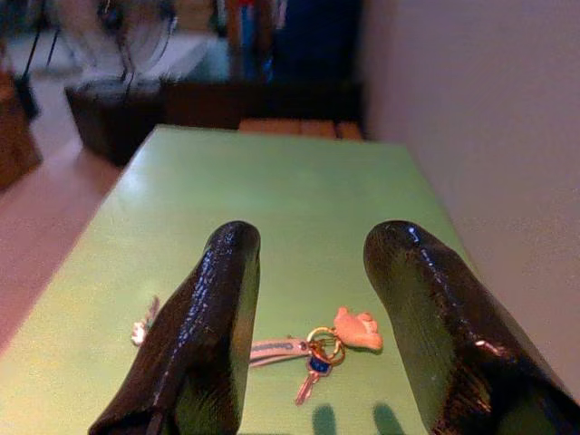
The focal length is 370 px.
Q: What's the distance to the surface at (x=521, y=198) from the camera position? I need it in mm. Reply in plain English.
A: The camera sees the surface at (x=521, y=198) at a depth of 332 mm.
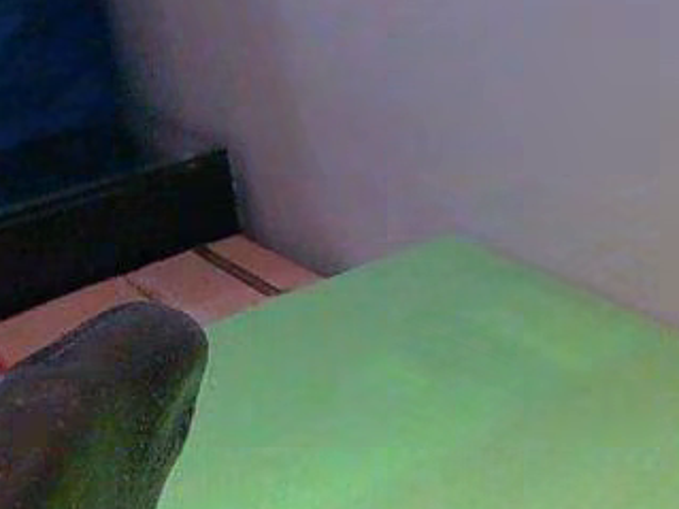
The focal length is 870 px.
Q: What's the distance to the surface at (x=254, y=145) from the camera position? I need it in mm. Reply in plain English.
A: The camera sees the surface at (x=254, y=145) at a depth of 959 mm.
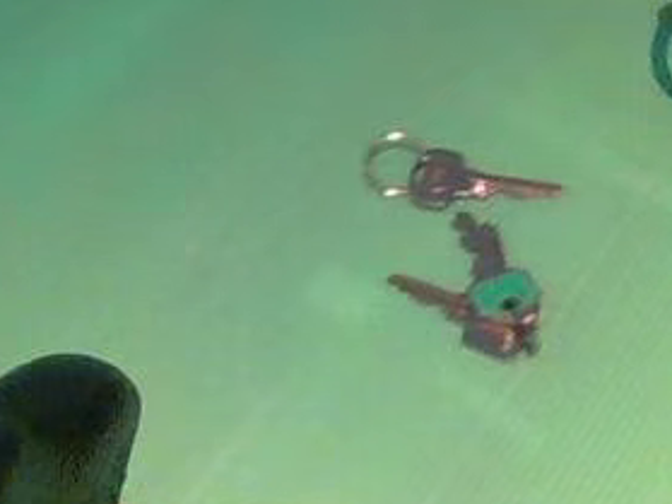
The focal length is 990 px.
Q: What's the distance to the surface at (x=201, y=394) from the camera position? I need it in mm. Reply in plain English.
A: The camera sees the surface at (x=201, y=394) at a depth of 302 mm.
